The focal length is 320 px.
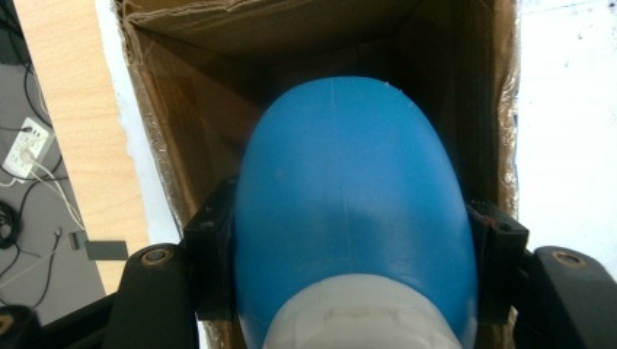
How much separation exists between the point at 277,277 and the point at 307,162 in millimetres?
27

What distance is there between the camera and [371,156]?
75 millimetres

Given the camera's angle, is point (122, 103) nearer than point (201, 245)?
No

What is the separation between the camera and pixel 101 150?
11.37 inches

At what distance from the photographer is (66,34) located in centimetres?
26.4

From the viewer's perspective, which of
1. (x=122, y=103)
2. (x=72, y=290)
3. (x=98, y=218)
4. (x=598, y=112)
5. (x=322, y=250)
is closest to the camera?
(x=322, y=250)

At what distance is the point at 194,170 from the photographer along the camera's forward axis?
0.293 ft

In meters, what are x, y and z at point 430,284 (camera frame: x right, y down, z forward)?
(0.026, 0.023, 0.067)

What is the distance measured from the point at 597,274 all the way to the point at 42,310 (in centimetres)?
157.9

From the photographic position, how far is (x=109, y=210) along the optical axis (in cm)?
30.5

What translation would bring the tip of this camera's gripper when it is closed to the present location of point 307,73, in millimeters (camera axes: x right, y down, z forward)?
(-10, -84, 125)

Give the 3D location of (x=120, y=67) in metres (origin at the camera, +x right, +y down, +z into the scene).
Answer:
(-0.153, -0.087, 0.253)

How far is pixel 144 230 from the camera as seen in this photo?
1.006ft

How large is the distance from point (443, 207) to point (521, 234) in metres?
0.018

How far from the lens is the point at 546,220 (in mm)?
247

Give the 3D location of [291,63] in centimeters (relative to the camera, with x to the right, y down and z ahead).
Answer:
(-1.3, -8.3, 23.2)

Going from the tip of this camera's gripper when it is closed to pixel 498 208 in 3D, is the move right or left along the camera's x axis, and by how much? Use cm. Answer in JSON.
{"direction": "right", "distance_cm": 3.8}

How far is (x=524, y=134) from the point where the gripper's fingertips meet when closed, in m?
0.196

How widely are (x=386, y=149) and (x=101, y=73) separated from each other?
0.286 metres

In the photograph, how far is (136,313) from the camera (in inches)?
2.10

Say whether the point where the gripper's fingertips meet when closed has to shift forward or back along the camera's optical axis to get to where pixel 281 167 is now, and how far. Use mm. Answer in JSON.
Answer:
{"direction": "back", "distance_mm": 37}

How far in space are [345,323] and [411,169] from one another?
3.9 centimetres

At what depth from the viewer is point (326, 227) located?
0.228ft

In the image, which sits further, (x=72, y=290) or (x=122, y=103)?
(x=72, y=290)

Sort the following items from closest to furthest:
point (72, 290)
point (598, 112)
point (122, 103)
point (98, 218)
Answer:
point (598, 112), point (122, 103), point (98, 218), point (72, 290)

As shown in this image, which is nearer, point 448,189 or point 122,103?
point 448,189

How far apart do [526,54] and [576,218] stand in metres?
0.134
